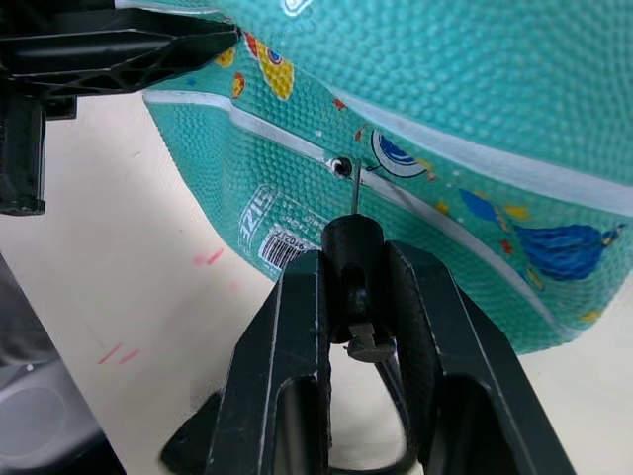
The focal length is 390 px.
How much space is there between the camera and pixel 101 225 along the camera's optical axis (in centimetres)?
26.6

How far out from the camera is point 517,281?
101 mm

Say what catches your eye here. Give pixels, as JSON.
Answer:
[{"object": "thin needle", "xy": [356, 187]}]

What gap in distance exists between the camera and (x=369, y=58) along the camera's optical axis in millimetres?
67

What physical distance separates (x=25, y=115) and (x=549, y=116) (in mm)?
147

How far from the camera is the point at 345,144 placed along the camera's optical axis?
0.389 feet

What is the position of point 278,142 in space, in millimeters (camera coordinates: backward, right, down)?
(-129, -13, -30)

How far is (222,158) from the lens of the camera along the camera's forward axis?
142mm

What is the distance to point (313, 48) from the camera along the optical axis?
6.9cm

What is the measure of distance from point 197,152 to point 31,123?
0.174 ft

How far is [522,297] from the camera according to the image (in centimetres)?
10.1

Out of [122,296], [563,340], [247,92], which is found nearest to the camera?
[563,340]

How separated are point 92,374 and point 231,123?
21.3cm

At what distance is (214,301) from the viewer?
0.780 ft

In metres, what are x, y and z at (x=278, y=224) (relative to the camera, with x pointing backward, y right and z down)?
(-0.140, -0.013, -0.004)

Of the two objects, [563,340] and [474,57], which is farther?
[563,340]

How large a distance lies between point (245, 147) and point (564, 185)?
0.321ft

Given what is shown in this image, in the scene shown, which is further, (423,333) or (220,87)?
(220,87)
